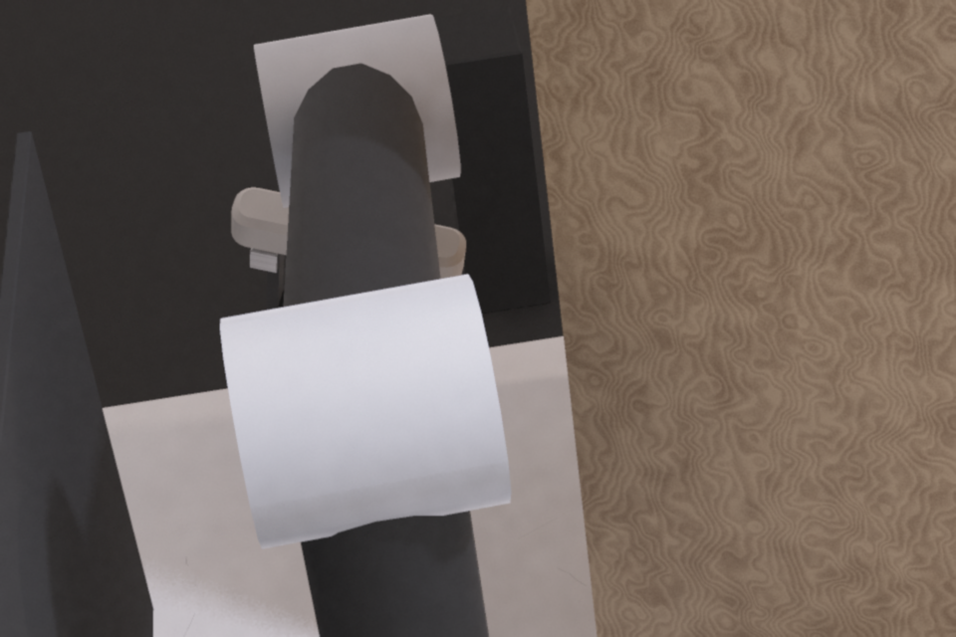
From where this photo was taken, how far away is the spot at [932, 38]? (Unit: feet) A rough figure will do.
4

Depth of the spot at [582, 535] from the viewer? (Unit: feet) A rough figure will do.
5

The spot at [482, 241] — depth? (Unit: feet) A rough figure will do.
11

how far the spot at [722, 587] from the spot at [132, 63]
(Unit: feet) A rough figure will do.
10

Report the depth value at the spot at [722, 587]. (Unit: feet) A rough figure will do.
4

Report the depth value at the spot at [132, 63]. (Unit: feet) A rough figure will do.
14

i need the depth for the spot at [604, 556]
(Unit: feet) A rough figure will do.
5

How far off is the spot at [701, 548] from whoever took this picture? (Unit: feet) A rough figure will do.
4

